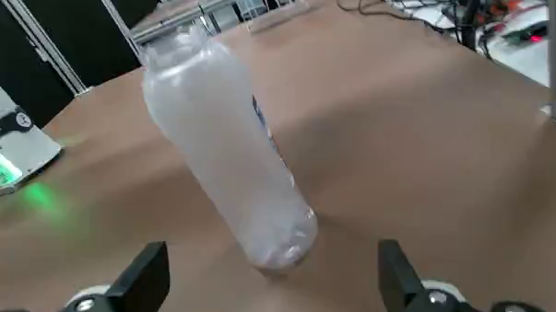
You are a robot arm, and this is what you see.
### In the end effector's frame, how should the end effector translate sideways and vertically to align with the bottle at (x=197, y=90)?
You'd move 0.067 m left and 0.061 m up.

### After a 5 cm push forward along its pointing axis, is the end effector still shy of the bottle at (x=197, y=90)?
Yes

